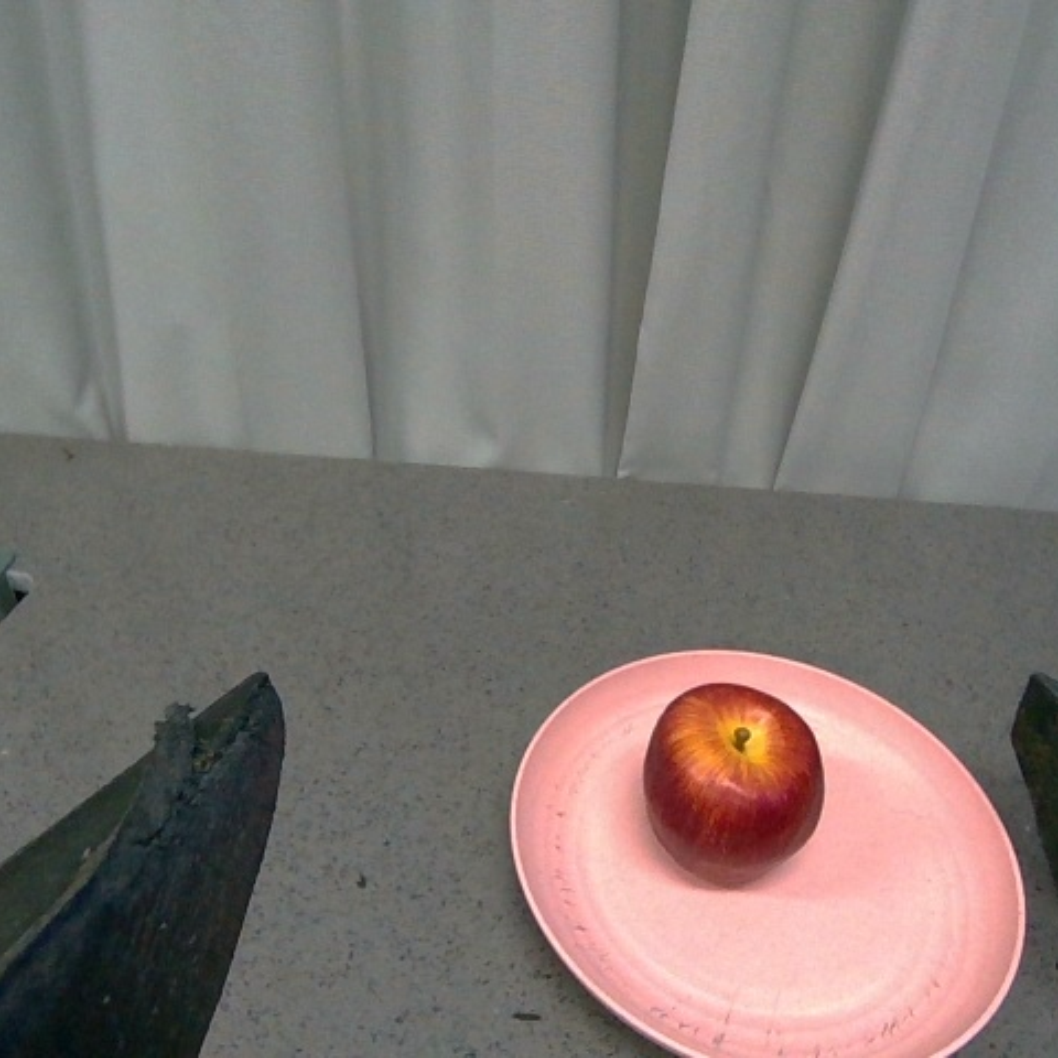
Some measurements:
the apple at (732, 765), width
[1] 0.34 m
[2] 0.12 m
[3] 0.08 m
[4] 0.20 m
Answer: 3
